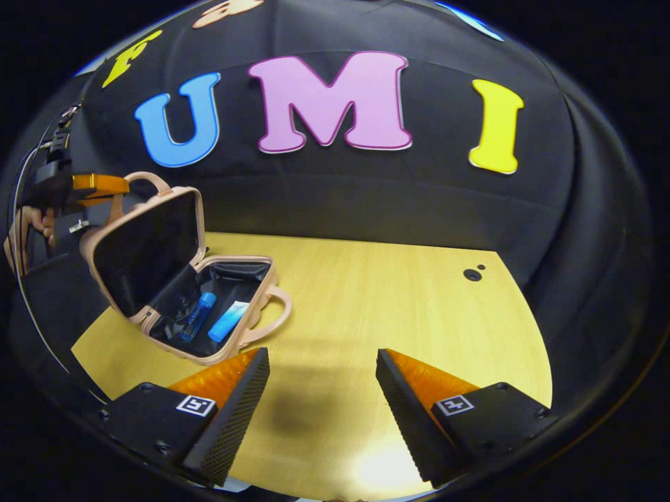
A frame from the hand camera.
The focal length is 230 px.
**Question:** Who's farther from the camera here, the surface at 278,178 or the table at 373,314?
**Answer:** My answer is the surface at 278,178.

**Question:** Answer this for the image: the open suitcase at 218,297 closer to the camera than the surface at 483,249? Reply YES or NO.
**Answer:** YES.

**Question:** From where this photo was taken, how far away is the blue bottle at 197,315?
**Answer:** The camera is 431 mm from the blue bottle at 197,315.

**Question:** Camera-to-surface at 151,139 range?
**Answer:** I'd say 419 mm.

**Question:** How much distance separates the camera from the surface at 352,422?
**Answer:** Somewhere near 242 mm.

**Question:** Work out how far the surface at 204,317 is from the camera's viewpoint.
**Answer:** 440 mm, roughly.

